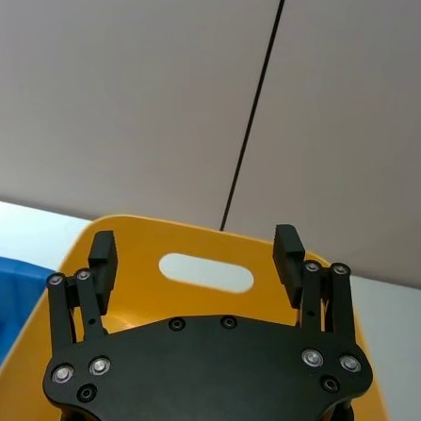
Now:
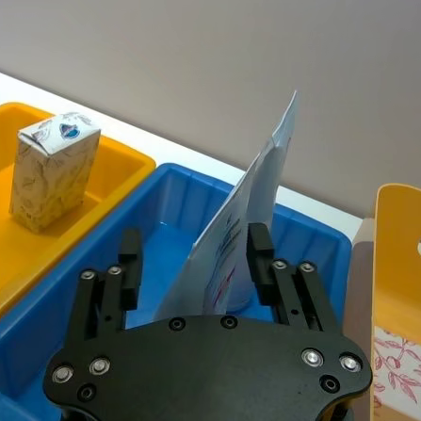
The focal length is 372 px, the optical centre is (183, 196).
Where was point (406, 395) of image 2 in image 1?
out of view
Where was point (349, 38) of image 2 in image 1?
[66, 52]
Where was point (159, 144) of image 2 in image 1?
out of view
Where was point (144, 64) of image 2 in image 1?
out of view
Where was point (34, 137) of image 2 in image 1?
out of view
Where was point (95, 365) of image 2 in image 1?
on the gripper
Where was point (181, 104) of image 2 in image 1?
out of view
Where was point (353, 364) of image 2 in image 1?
on the gripper
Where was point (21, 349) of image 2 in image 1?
out of view
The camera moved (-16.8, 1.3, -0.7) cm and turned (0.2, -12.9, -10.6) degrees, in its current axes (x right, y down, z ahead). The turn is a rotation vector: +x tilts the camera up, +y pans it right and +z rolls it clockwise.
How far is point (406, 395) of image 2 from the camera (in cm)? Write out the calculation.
In image 1: out of view, so can't triangulate
Depth ≈ 24.5 cm
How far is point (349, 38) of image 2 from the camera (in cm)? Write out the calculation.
In image 1: (66, 52)
Lens distortion: small
With the camera's turn undone = (66, 52) rotated by (-0.2, 12.9, 10.6) degrees = (180, 48)
Parallax in x = 180 - 349 = -169 px
Pixels from centre = 180 - 183 = -3 px
Depth = (focal length × move right - pixels from centre × move ahead) / parallax = (372 × (-16.8) - (-3) × (-0.7)) / (-169) = (-6249.6 - 2.1) / (-169) = -6251.7 / (-169) = 37.0 cm
